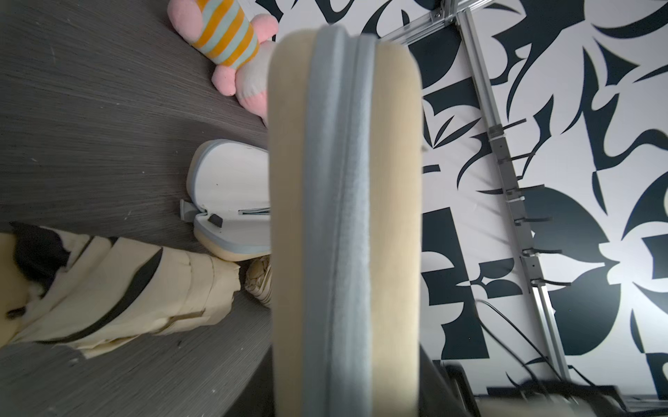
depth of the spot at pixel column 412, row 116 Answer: Measured from the camera, the spot at pixel column 412, row 116 is 5.9 centimetres away.
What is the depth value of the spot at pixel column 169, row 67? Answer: As far as I can tell, the spot at pixel column 169, row 67 is 28.2 centimetres from the camera.
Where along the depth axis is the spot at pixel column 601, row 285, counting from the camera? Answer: The depth of the spot at pixel column 601, row 285 is 56.4 centimetres.
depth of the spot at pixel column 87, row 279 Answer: The depth of the spot at pixel column 87, row 279 is 13.9 centimetres.
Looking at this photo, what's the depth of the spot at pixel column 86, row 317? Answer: The depth of the spot at pixel column 86, row 317 is 13.9 centimetres.
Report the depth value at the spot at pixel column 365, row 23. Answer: In camera coordinates, the spot at pixel column 365, row 23 has a depth of 60.5 centimetres.
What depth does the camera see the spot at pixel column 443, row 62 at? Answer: Relative to the camera, the spot at pixel column 443, row 62 sits at a depth of 65.1 centimetres.
